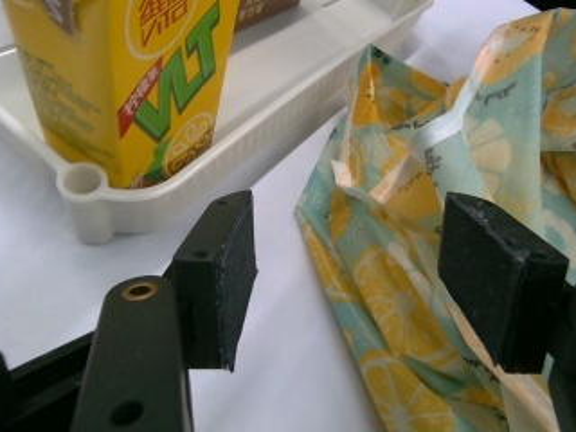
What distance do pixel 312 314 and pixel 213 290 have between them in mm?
114

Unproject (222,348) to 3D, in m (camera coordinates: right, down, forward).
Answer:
(-0.013, 0.026, 0.078)

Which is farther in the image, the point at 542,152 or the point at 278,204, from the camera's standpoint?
the point at 542,152

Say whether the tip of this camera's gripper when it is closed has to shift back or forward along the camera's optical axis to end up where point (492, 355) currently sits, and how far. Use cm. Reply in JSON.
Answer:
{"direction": "back", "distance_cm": 3.2}

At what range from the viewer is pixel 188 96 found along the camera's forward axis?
16.1 cm

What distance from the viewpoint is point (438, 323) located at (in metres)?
0.142

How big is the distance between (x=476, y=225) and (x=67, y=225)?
16.3cm

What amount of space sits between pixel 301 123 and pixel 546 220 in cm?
18.1

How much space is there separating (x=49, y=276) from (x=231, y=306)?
0.380ft

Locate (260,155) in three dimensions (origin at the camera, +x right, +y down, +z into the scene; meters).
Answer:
(-0.015, -0.034, 0.224)

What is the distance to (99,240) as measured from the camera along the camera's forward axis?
169 millimetres

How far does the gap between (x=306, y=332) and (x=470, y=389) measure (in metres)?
0.070

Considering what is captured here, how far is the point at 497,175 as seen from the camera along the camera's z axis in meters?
0.136

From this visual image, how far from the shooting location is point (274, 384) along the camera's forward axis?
0.161 m

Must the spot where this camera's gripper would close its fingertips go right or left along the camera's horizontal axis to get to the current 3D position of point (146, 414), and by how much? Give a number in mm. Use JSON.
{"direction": "left", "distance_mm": 34}

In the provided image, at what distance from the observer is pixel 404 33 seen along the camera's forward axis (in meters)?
0.299

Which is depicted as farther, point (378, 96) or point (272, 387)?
point (378, 96)

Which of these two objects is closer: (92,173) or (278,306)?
(92,173)

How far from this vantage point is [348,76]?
0.825 feet

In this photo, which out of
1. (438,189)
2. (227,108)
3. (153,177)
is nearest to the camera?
(438,189)

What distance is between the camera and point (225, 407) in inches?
6.00

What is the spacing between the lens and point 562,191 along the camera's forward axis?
28.0 centimetres

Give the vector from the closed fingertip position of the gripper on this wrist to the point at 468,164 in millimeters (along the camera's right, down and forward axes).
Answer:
(43, -19, 13)

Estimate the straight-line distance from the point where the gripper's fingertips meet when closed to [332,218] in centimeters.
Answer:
8.4

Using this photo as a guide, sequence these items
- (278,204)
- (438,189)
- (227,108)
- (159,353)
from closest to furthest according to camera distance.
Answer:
(159,353) < (438,189) < (278,204) < (227,108)

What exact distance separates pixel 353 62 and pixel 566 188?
18.9cm

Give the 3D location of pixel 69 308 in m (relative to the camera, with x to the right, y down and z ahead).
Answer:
(-0.085, 0.036, 0.157)
